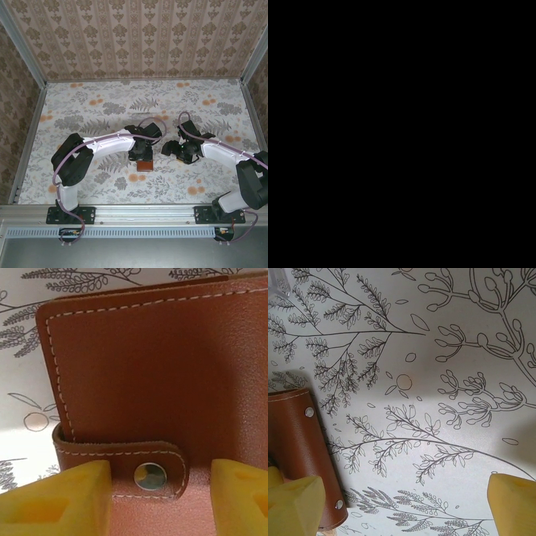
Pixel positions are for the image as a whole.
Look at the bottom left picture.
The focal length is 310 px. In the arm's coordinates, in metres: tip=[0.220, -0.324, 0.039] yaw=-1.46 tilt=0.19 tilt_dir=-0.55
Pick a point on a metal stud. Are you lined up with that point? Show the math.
Metal stud: at (151, 475)
Going straight down, the gripper lands at: (161, 473)
Offset right in the image ≈ -0.004 m
Offset up in the image ≈ 0.002 m
Image right, in the arm's axes = (cos(yaw), sin(yaw)) = (cos(-1.46), sin(-1.46)) = (0.111, -0.994)
Image up, in the arm's axes = (-sin(yaw), cos(yaw)) = (0.994, 0.111)
Move = offset right × image right + offset up × image up = -0.004 × (0.111, -0.994) + 0.002 × (0.994, 0.111) = (0.002, 0.004) m
New position = tip + move = (0.220, -0.324) + (0.002, 0.004) = (0.222, -0.320) m
Distance to move = √(0.002² + 0.004²) = 0.004 m
Lined up (within 0.02 m)? 0.004 < 0.02, so yes
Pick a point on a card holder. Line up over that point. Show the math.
Card holder: at (169, 382)
Going straight down, the gripper lands at: (161, 473)
Offset right in the image ≈ 0.002 m
Offset up in the image ≈ 0.029 m
Image right, in the arm's axes = (cos(yaw), sin(yaw)) = (cos(-1.46), sin(-1.46)) = (0.111, -0.994)
Image up, in the arm's axes = (-sin(yaw), cos(yaw)) = (0.994, 0.111)
Move = offset right × image right + offset up × image up = 0.002 × (0.111, -0.994) + 0.029 × (0.994, 0.111) = (0.029, 0.001) m
New position = tip + move = (0.220, -0.324) + (0.029, 0.001) = (0.249, -0.323) m
Distance to move = √(0.029² + 0.001²) = 0.029 m
Lined up to begin with (within 0.02 m)? 0.029 ≥ 0.02, so no
